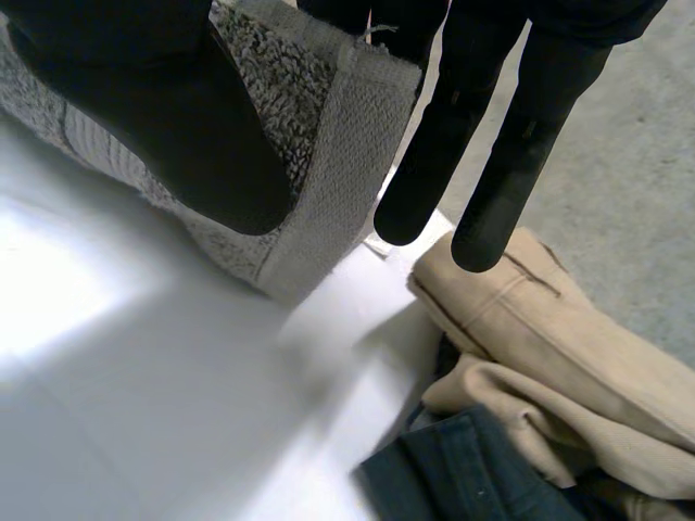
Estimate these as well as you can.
In this picture, how far from the camera is the beige garment at 542,335? No need to be exact. Tell me briefly.
Maybe 177 millimeters.
In this picture, how far from the camera is the spot at pixel 42,486? No need to be exact. Tell me briefly.
Maybe 118 millimeters.
In this picture, how far from the camera is the spot at pixel 344,313? No need to be exact. Tell me briefly.
Maybe 268 millimeters.
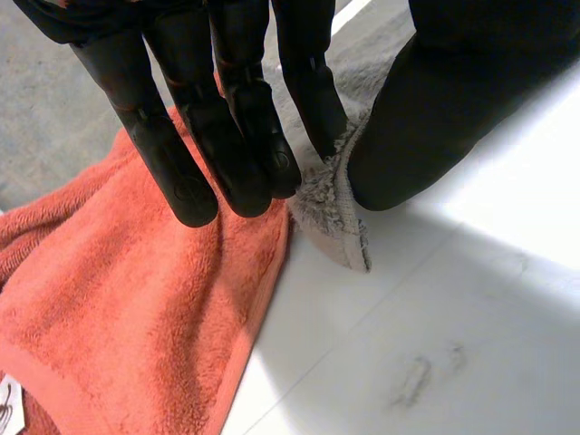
In this picture, how far from the camera is the orange towel at 127,307? No need to be exact. Tell me briefly.
Maybe 190 millimeters.
In this picture, how far from the camera is the spot at pixel 67,381? No need to be exact. Tell me briefly.
Maybe 172 millimeters.
In this picture, how far from the camera is the spot at pixel 48,304? No need to be exact. Tell me briefly.
Maybe 203 millimeters.
